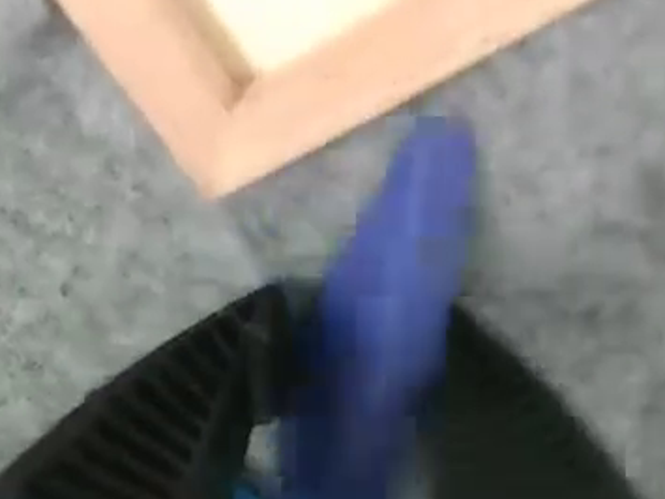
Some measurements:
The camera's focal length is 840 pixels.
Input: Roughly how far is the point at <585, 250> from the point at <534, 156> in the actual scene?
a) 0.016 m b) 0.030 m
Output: a) 0.016 m
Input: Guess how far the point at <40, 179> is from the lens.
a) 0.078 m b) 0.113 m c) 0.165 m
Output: b) 0.113 m
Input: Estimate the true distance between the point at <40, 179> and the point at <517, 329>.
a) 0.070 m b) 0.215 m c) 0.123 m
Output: a) 0.070 m
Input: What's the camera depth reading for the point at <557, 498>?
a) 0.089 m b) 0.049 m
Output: a) 0.089 m
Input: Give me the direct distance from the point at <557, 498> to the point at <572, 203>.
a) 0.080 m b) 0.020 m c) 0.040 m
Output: c) 0.040 m
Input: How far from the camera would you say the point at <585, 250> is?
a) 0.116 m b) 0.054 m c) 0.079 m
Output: a) 0.116 m
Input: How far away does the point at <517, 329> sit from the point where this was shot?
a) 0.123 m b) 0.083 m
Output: a) 0.123 m
